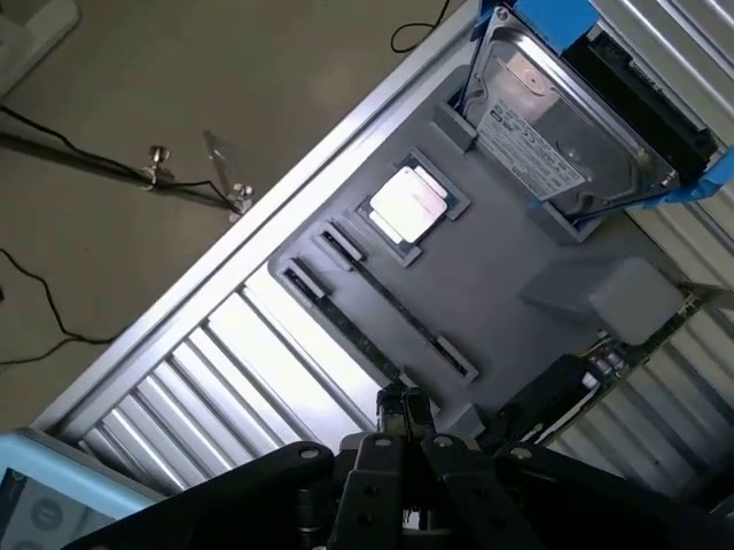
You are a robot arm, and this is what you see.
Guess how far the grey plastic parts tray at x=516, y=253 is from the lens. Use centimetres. 31.5 cm
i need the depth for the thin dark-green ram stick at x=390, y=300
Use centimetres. 32.2 cm
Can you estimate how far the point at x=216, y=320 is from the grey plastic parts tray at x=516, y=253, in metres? 0.226 m
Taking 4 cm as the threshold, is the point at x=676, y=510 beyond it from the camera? Yes
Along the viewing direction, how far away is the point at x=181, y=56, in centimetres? 118.3 cm
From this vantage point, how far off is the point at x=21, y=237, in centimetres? 123.3 cm
